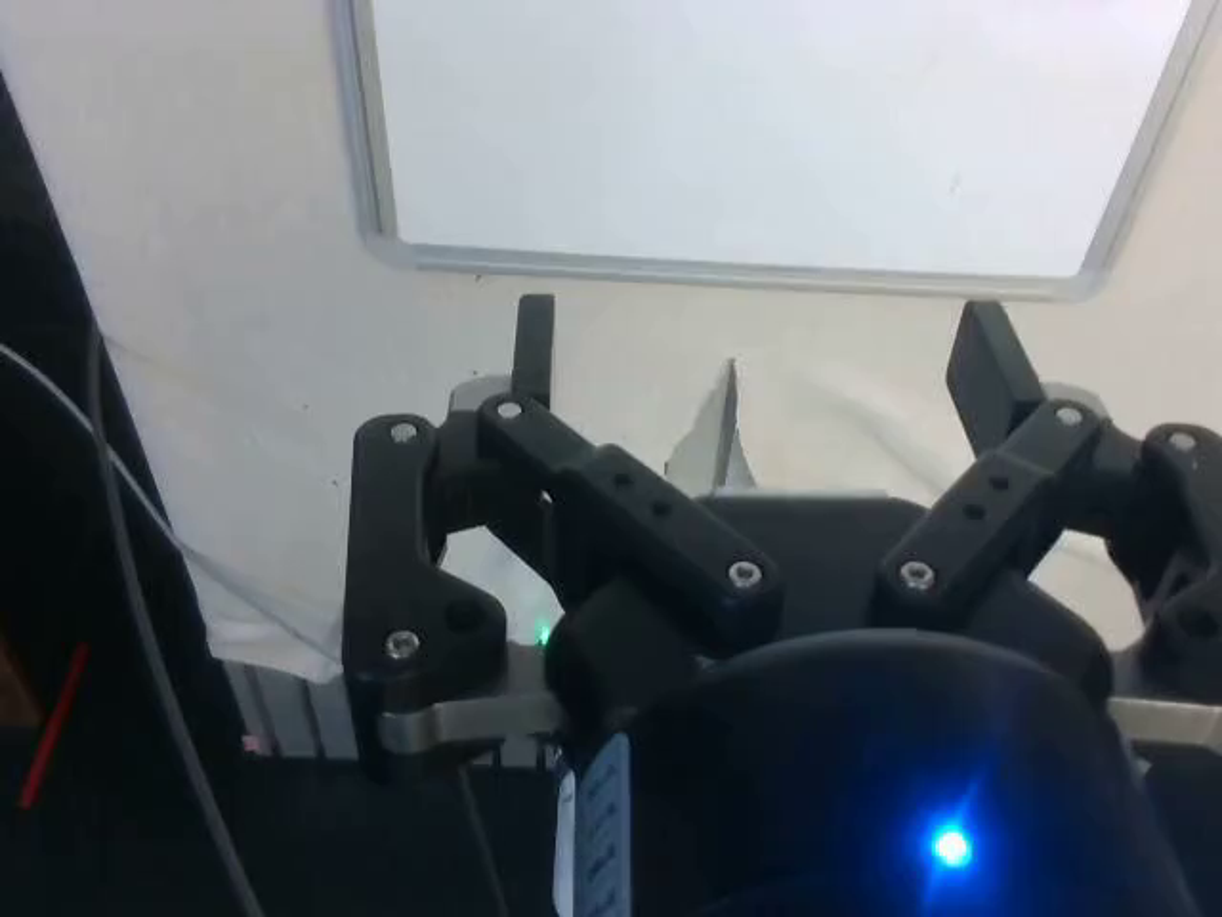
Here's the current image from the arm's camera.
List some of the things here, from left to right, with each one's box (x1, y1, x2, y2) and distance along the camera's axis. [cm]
red stick: [17, 644, 90, 810], 107.1 cm
whiteboard: [353, 0, 1216, 294], 56.9 cm

